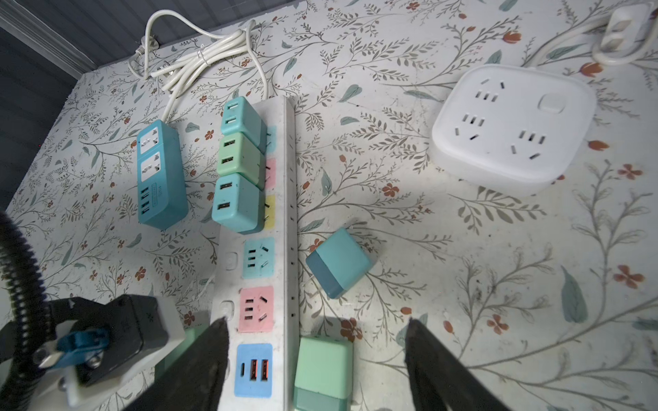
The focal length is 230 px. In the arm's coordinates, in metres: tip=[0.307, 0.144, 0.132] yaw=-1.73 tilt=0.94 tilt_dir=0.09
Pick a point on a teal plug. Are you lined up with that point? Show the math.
Teal plug: at (338, 261)
Spot straight below the gripper: (359, 322)
Offset right in the image ≈ -0.009 m
Offset up in the image ≈ 0.044 m
Image right, in the arm's axes = (cos(yaw), sin(yaw)) = (cos(-1.73), sin(-1.73)) = (-0.159, -0.987)
Image up, in the arm's axes = (-sin(yaw), cos(yaw)) = (0.987, -0.159)
Move = offset right × image right + offset up × image up = -0.009 × (-0.159, -0.987) + 0.044 × (0.987, -0.159) = (0.045, 0.002) m
Goal = tip + move = (0.307, 0.144) + (0.045, 0.002) = (0.352, 0.146) m
Distance to move = √(0.045² + 0.002²) = 0.045 m
Lined up (within 0.02 m)? 0.045 ≥ 0.02, so no
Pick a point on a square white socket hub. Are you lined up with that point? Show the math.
Square white socket hub: at (512, 124)
Spot straight below the gripper: (359, 322)
Offset right in the image ≈ 0.141 m
Offset up in the image ≈ 0.134 m
Image right, in the arm's axes = (cos(yaw), sin(yaw)) = (cos(-1.73), sin(-1.73)) = (-0.159, -0.987)
Image up, in the arm's axes = (-sin(yaw), cos(yaw)) = (0.987, -0.159)
Move = offset right × image right + offset up × image up = 0.141 × (-0.159, -0.987) + 0.134 × (0.987, -0.159) = (0.110, -0.160) m
Goal = tip + move = (0.307, 0.144) + (0.110, -0.160) = (0.417, -0.016) m
Distance to move = √(0.110² + (-0.160)²) = 0.194 m
Lined up (within 0.02 m)? 0.194 ≥ 0.02, so no
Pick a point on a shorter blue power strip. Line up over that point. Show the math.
Shorter blue power strip: at (162, 174)
Spot straight below the gripper: (359, 322)
Offset right in the image ≈ -0.242 m
Offset up in the image ≈ 0.167 m
Image right, in the arm's axes = (cos(yaw), sin(yaw)) = (cos(-1.73), sin(-1.73)) = (-0.159, -0.987)
Image up, in the arm's axes = (-sin(yaw), cos(yaw)) = (0.987, -0.159)
Move = offset right × image right + offset up × image up = -0.242 × (-0.159, -0.987) + 0.167 × (0.987, -0.159) = (0.203, 0.212) m
Goal = tip + move = (0.307, 0.144) + (0.203, 0.212) = (0.510, 0.356) m
Distance to move = √(0.203² + 0.212²) = 0.294 m
Lined up before the move (within 0.02 m)? 0.294 ≥ 0.02, so no
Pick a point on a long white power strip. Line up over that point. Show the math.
Long white power strip: at (284, 178)
Spot straight below the gripper: (359, 322)
Offset right in the image ≈ -0.062 m
Offset up in the image ≈ 0.127 m
Image right, in the arm's axes = (cos(yaw), sin(yaw)) = (cos(-1.73), sin(-1.73)) = (-0.159, -0.987)
Image up, in the arm's axes = (-sin(yaw), cos(yaw)) = (0.987, -0.159)
Move = offset right × image right + offset up × image up = -0.062 × (-0.159, -0.987) + 0.127 × (0.987, -0.159) = (0.135, 0.041) m
Goal = tip + move = (0.307, 0.144) + (0.135, 0.041) = (0.442, 0.185) m
Distance to move = √(0.135² + 0.041²) = 0.141 m
Lined up before the move (within 0.02 m)? 0.141 ≥ 0.02, so no
